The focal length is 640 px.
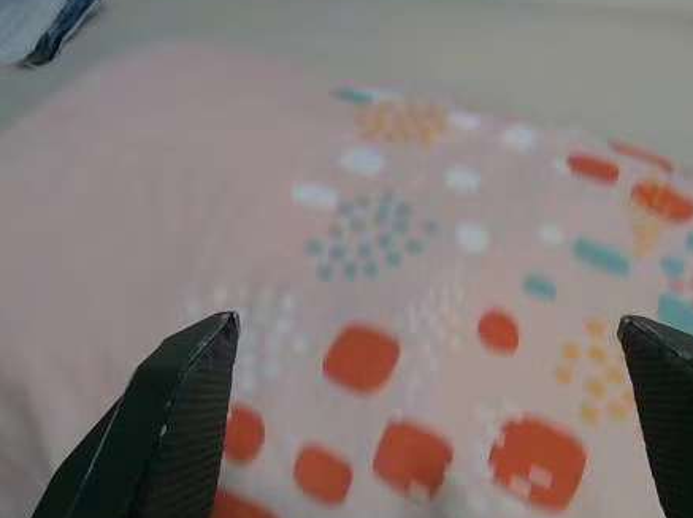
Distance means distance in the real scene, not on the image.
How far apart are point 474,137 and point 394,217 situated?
0.282ft

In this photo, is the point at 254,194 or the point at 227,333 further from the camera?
the point at 254,194

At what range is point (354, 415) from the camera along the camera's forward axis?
256 mm

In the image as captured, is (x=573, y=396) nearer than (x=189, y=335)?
No

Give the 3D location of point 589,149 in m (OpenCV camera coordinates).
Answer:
(0.141, -0.064, 0.371)

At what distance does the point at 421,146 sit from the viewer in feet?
1.15

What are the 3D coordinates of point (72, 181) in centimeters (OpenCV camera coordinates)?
(-14.9, -4.2, 36.1)

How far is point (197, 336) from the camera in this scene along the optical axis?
0.335 feet

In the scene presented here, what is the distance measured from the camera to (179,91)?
0.41m

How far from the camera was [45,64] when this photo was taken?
0.82 m

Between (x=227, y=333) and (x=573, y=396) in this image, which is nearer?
(x=227, y=333)

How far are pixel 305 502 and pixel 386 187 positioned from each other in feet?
0.52

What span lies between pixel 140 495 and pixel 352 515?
18.2 cm

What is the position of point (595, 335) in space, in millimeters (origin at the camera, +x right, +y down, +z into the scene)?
(107, 33, 275)

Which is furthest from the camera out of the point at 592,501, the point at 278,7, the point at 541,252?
the point at 278,7

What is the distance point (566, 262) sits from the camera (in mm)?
301

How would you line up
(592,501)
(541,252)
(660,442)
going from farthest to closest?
(541,252) → (592,501) → (660,442)

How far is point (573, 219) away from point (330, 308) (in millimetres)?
134

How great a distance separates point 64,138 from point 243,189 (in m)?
0.13

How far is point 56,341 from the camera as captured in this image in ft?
0.98

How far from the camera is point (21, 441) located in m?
0.29

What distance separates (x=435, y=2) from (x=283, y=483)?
72.3cm

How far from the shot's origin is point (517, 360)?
10.43 inches
